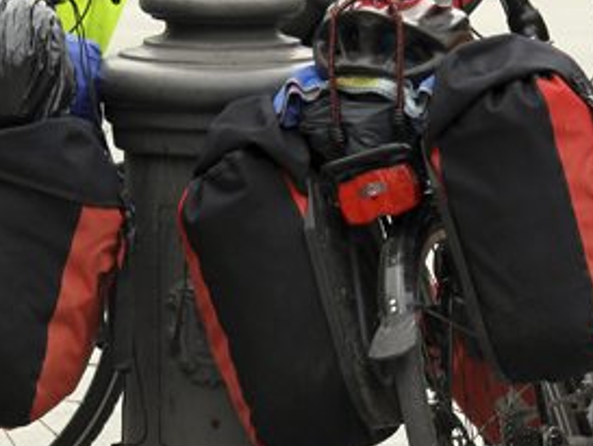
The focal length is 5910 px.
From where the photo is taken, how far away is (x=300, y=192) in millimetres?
9212

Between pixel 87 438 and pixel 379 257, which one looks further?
pixel 87 438

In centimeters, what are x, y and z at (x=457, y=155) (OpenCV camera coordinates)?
(24, -10, 900)

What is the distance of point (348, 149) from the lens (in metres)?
9.24

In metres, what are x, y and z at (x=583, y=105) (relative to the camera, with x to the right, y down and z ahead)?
(0.44, -0.18, 9.05)

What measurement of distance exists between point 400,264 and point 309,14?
127 centimetres

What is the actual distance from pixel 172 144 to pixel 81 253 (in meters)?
0.45

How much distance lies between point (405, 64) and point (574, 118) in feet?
1.44

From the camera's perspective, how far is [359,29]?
9.43 metres

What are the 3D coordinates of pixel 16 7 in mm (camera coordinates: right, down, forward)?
(-443, -340, 9341)

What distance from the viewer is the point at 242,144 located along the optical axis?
9.17 m

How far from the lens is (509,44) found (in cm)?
909

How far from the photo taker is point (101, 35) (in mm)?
10686

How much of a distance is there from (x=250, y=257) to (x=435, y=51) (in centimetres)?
49

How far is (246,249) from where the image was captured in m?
9.20

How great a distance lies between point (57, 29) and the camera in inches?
368

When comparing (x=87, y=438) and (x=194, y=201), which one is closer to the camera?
(x=194, y=201)

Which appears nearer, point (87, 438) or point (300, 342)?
point (300, 342)

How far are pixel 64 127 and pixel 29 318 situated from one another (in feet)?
1.02

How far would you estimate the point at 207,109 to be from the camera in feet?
31.9

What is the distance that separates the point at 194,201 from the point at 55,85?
35cm
